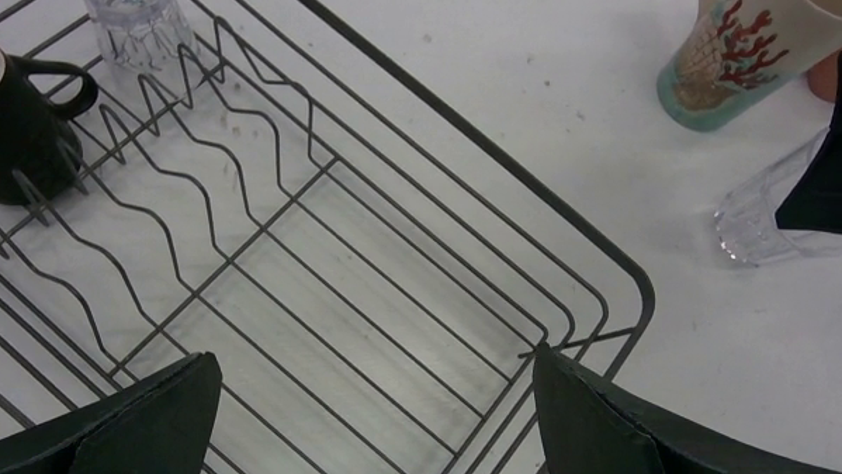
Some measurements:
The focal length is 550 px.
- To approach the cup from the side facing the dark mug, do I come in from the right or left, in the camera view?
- Left.
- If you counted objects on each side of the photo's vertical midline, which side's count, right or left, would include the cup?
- Right.
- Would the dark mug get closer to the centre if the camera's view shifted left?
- Yes.
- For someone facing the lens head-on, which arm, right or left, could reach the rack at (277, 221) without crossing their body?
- Right.
